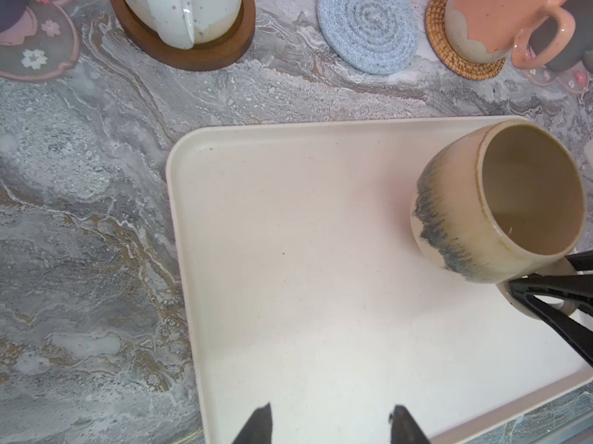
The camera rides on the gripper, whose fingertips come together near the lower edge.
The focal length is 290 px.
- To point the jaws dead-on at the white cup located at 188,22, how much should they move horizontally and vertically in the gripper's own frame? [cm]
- Left: 9.1 cm, up: 12.9 cm
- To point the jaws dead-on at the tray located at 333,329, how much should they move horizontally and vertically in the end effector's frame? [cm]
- Right: 0.4 cm, down: 6.9 cm
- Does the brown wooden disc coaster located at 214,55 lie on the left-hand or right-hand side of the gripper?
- Left
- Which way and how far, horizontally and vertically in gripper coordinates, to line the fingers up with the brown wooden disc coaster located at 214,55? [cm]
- Left: 9.1 cm, up: 11.7 cm
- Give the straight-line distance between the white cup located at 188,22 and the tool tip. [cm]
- Approx. 23.5 cm
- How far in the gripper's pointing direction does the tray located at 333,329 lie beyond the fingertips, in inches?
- Approx. 5.0 in
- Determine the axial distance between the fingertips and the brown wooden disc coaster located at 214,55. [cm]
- Approx. 21.9 cm
